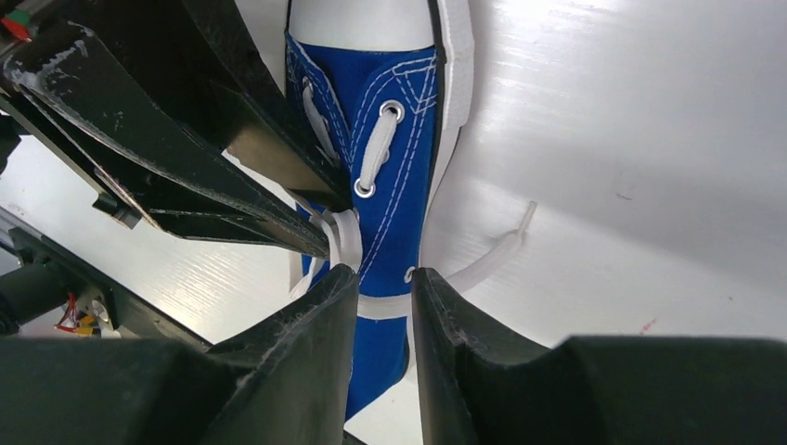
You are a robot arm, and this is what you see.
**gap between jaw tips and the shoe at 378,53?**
Around 3.2 in

